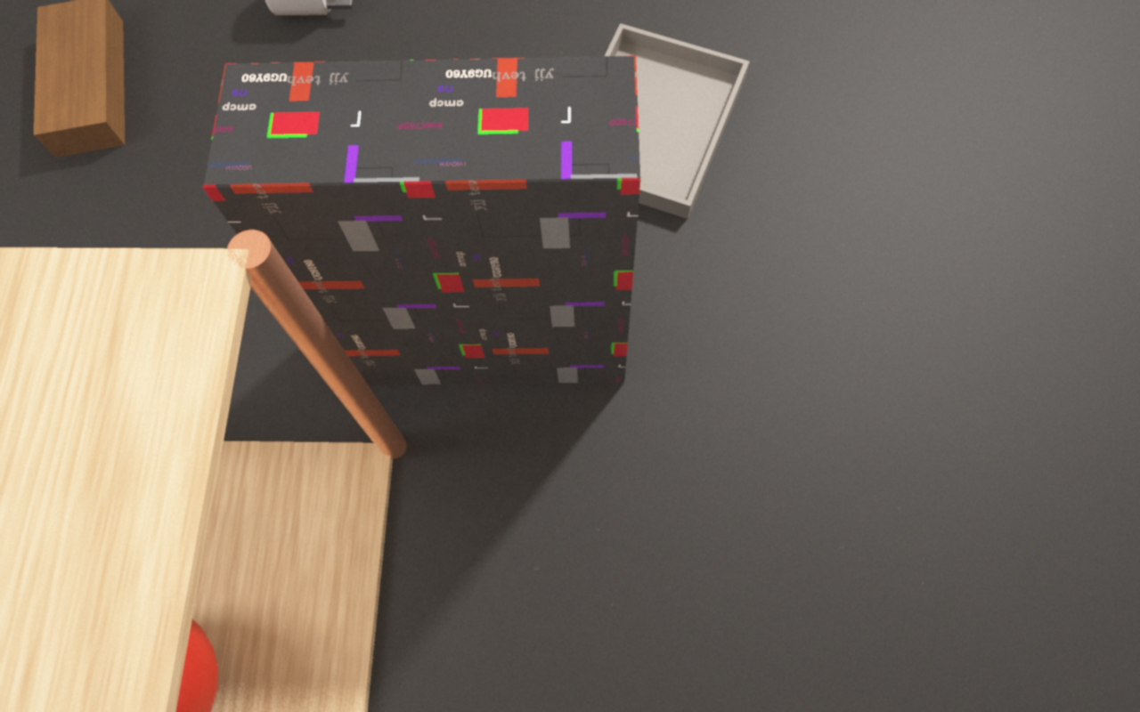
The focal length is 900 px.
closer one (the box at 445,208, the spot at pixel 947,0): The box at 445,208.
camera-to-block at 79,77 distance: 23.8 inches.
Euclidean the block at 79,77–the box at 445,208: 15.6 inches.
